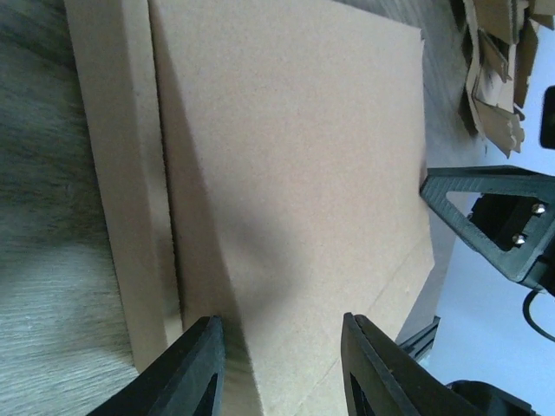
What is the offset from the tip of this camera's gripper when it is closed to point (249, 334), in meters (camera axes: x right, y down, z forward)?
(-0.009, 0.000, -0.001)

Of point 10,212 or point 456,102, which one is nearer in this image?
point 10,212

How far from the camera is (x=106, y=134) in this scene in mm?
94

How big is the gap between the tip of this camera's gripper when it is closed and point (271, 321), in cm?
0.7

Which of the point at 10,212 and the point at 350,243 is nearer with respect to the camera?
the point at 10,212

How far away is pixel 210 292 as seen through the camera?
0.094 m

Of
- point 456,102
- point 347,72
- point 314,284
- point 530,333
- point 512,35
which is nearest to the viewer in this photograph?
point 314,284

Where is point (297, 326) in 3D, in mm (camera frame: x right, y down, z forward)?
(6, 38, 111)

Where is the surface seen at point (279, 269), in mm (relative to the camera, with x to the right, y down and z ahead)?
(0, 18, 105)

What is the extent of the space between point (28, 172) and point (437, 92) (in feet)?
1.244

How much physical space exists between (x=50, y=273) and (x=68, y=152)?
3.7 cm

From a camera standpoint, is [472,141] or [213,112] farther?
[472,141]

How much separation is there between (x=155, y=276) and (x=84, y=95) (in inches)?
2.17

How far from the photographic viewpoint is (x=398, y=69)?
0.602 feet

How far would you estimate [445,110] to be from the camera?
402mm

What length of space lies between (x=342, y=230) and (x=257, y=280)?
0.052 meters

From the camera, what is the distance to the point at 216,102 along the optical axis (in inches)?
3.43

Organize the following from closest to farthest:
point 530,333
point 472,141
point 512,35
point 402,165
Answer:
1. point 402,165
2. point 512,35
3. point 472,141
4. point 530,333

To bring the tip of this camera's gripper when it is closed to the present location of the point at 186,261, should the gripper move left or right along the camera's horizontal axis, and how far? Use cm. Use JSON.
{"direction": "left", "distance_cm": 2.7}

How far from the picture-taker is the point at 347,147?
0.458 feet

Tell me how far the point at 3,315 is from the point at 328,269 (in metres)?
0.101

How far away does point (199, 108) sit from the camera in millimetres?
83

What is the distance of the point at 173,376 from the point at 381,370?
3.8cm

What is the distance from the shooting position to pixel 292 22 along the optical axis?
0.366 ft

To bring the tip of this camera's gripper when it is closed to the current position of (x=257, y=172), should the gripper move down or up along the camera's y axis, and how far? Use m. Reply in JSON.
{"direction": "up", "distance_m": 0.046}

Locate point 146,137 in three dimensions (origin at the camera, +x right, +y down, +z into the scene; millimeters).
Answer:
(-34, -18, 85)

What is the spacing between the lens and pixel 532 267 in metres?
0.202
